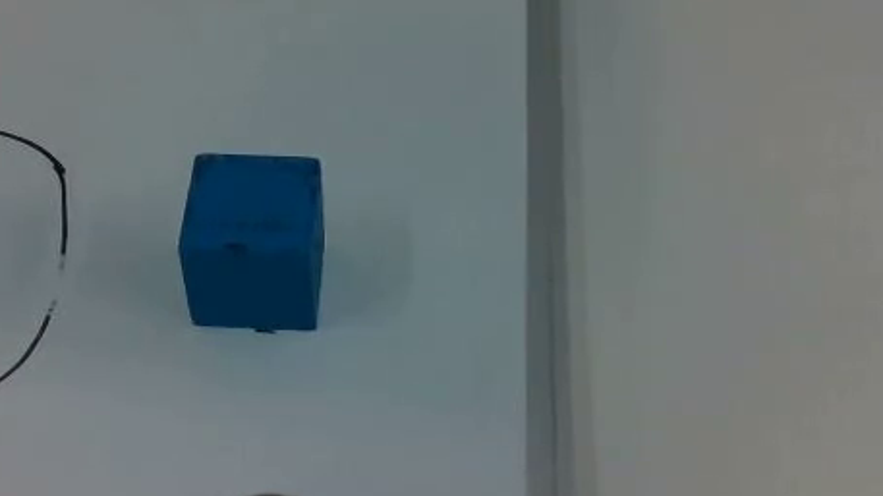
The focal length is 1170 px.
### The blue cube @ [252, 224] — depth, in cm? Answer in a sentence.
The distance from the camera to the blue cube @ [252, 224] is 43.2 cm.

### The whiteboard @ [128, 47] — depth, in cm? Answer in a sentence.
The distance from the camera to the whiteboard @ [128, 47] is 58.0 cm.

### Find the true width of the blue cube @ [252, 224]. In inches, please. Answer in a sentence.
To fit around the blue cube @ [252, 224], the fingers should spread 2.1 in.

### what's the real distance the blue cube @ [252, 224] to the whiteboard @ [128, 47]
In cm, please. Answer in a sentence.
distance from the blue cube @ [252, 224] to the whiteboard @ [128, 47] is roughly 19.0 cm

